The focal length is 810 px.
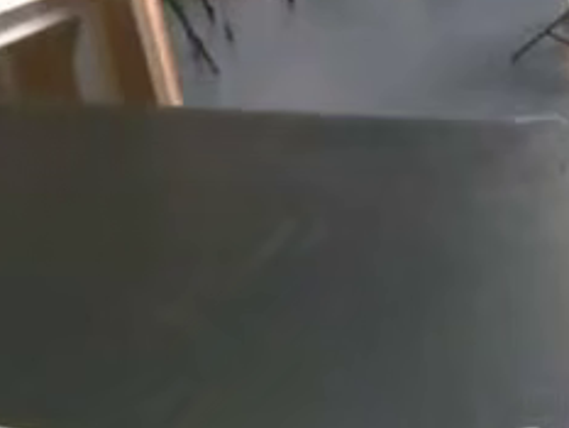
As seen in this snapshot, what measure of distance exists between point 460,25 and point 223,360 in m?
3.603

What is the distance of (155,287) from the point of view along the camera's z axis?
40.2 centimetres

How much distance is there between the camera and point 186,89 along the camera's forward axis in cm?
324.5

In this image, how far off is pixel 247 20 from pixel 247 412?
12.804 feet

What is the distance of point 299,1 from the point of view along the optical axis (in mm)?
4383

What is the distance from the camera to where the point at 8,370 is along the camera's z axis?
35.8 cm

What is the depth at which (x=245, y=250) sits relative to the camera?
42.3 centimetres

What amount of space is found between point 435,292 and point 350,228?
0.260 feet

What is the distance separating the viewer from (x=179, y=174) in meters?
0.517

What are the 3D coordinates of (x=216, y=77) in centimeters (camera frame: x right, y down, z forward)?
(-24.2, -52.6, 333.8)

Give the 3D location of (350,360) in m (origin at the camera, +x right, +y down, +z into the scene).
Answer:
(0.027, 0.059, 0.328)

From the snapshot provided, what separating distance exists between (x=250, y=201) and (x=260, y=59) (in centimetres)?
308.7

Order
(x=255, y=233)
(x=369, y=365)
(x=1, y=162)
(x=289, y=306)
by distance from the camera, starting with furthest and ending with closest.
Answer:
(x=1, y=162), (x=255, y=233), (x=289, y=306), (x=369, y=365)

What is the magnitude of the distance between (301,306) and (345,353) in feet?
0.138

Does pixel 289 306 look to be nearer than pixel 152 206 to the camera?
Yes

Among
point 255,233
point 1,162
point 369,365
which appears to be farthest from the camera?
point 1,162

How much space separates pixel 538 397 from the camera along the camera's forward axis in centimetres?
29.0

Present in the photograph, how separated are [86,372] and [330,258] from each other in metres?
0.122

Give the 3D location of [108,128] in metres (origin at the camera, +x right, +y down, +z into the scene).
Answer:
(-0.113, -0.057, 0.597)

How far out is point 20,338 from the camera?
1.241 feet

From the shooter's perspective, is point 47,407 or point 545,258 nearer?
point 47,407

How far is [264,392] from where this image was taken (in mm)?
319

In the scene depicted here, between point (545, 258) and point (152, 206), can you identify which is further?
point (152, 206)
